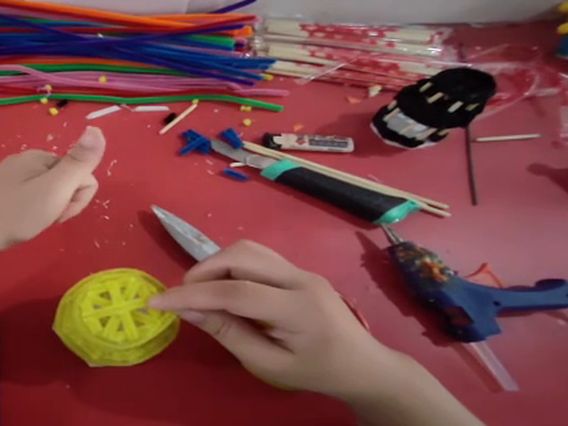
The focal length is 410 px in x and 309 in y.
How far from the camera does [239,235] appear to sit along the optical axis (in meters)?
0.37

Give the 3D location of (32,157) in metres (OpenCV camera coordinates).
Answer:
(-0.144, -0.048, 0.220)

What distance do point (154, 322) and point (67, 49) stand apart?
35.8 cm

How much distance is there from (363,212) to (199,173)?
147mm

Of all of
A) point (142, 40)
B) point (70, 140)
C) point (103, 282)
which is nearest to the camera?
point (103, 282)

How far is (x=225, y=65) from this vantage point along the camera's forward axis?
433 mm

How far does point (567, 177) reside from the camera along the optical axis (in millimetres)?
555

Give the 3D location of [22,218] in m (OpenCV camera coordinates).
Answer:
(-0.142, 0.003, 0.203)

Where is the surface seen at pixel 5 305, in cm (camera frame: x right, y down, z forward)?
(-19.3, 9.1, 25.2)

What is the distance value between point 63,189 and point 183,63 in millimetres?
270

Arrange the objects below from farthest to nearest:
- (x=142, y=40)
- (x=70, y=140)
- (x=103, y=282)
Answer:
(x=142, y=40), (x=70, y=140), (x=103, y=282)

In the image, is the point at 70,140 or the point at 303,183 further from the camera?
the point at 303,183

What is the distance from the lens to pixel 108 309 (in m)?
0.21

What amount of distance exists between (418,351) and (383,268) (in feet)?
0.28

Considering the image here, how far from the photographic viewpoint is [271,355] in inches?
8.91

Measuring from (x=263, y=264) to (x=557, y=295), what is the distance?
28.0 cm

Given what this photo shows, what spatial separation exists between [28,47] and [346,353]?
16.53 inches

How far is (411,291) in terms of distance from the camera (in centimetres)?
39.7

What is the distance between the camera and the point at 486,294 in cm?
39.7

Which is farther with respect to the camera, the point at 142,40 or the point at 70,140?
the point at 142,40

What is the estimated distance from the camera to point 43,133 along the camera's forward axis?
1.131 feet

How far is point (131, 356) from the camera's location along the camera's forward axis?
225 mm
